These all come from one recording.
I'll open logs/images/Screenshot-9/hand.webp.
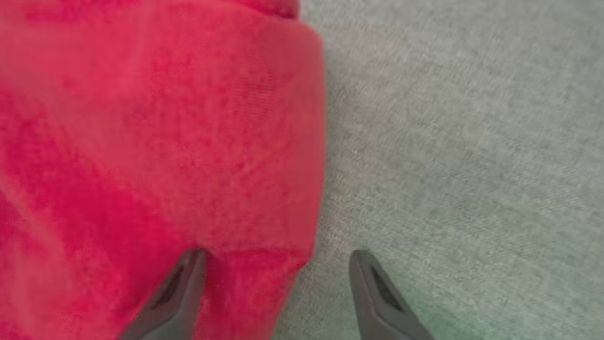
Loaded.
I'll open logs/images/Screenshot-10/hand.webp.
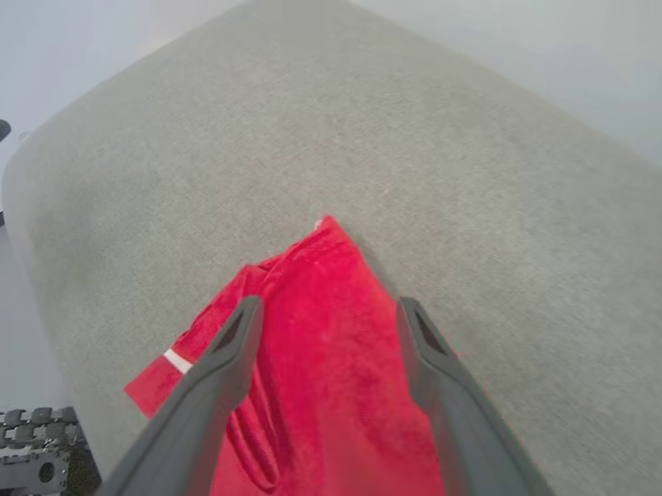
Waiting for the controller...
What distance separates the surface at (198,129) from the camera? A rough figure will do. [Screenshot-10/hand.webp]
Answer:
Approx. 14 inches.
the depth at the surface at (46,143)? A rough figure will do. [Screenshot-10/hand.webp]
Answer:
Approx. 15 inches.
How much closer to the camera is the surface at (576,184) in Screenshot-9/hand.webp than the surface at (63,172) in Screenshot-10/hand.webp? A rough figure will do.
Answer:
10 inches.
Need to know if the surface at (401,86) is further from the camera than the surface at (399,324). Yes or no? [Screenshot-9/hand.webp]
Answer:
Yes.
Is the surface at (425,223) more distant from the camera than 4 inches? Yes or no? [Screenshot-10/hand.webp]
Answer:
Yes.
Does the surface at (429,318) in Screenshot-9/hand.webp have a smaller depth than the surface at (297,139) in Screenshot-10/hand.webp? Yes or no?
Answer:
Yes.
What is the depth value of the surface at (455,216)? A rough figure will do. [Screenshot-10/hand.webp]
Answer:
Approx. 10 inches.
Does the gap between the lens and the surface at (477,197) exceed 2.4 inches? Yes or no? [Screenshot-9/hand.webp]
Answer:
Yes.
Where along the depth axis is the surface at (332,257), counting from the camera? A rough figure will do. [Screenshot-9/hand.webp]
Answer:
Approx. 5 inches.
